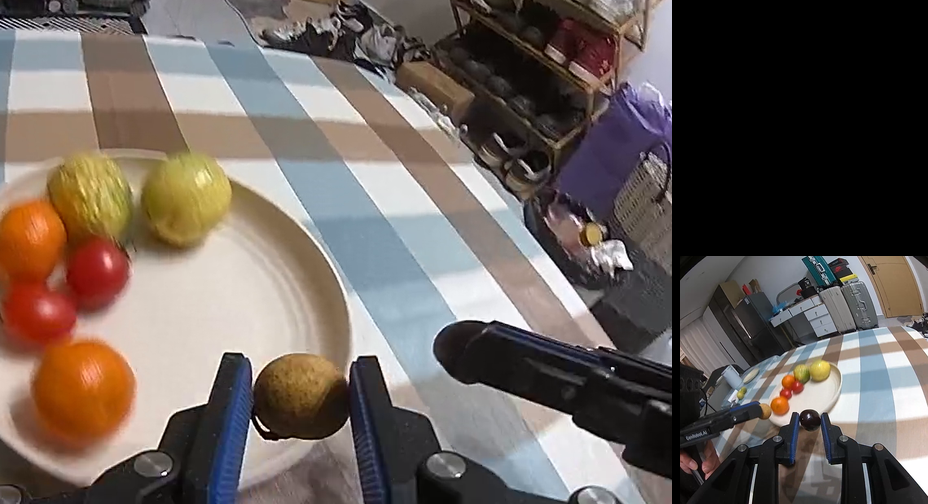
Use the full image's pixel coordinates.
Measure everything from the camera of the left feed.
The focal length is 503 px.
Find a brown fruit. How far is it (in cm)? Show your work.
Pixel: (298, 395)
Edges: (300, 353), (300, 440)
Span in pixels = 440 - 353 = 87 px
True span ≈ 2.4 cm
Distance = focal length × true span / span in pixels = 503 × 2.4 / 87 = 13.9 cm
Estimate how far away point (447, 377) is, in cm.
31.1
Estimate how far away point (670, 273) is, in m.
1.001
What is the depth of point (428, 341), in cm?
33.0
